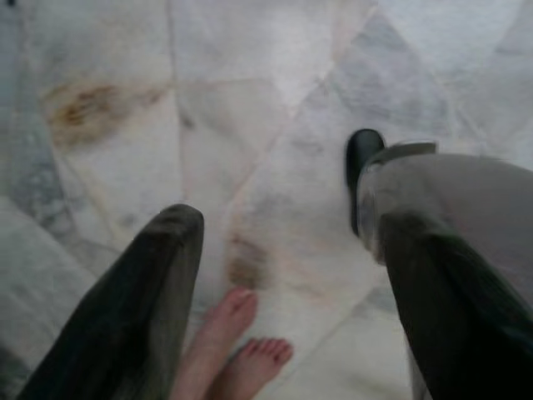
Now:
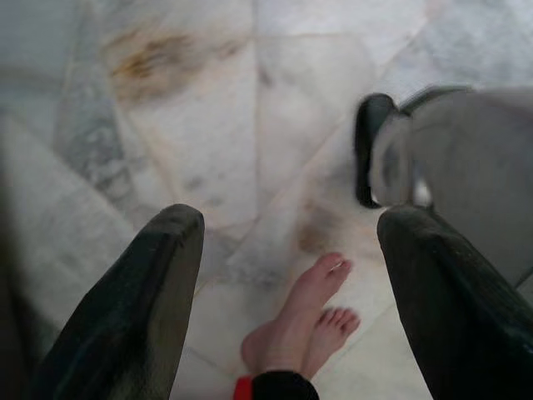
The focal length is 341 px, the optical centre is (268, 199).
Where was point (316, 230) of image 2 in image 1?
[245, 263]
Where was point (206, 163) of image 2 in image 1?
[137, 202]
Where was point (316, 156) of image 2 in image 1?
[238, 193]
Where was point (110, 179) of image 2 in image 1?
[53, 217]
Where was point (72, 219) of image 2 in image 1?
[22, 254]
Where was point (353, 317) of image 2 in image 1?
[286, 347]
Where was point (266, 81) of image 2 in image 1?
[187, 125]
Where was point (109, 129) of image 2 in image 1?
[50, 172]
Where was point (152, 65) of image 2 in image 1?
[85, 113]
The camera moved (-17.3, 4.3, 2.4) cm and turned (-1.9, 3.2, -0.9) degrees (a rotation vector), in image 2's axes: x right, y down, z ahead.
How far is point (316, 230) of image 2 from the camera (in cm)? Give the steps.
In image 1: (245, 263)
Lens distortion: small
With the camera's turn undone = (245, 263) rotated by (1.9, -3.2, 0.9) degrees = (225, 251)
Parallax in x = 225 - 316 = -91 px
Pixels from centre = 225 - 268 = -43 px
Depth = (focal length × move right - pixels from centre × move ahead) / parallax = (341 × (-17.3) - (-43) × 2.4) / (-91) = (-5899.3 - (-103.2)) / (-91) = -5796.1 / (-91) = 63.7 cm
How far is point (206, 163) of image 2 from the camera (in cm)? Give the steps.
In image 1: (137, 202)
Lens distortion: small
With the camera's turn undone = (137, 202) rotated by (1.9, -3.2, 0.9) degrees = (115, 188)
Parallax in x = 115 - 206 = -91 px
Pixels from centre = 115 - 268 = -153 px
Depth = (focal length × move right - pixels from centre × move ahead) / parallax = (341 × (-17.3) - (-153) × 2.4) / (-91) = (-5899.3 - (-367.2)) / (-91) = -5532.1 / (-91) = 60.8 cm
